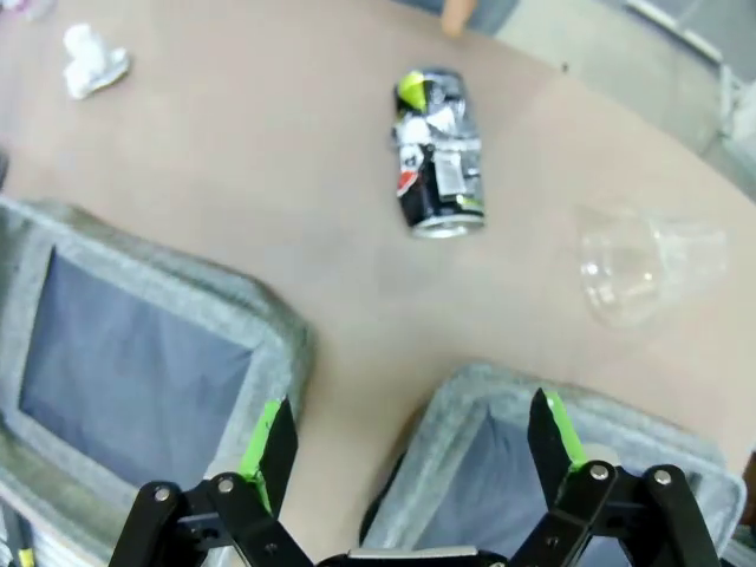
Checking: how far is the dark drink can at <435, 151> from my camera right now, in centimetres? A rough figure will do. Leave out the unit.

27

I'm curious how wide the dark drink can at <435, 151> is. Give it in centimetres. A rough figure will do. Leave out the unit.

5

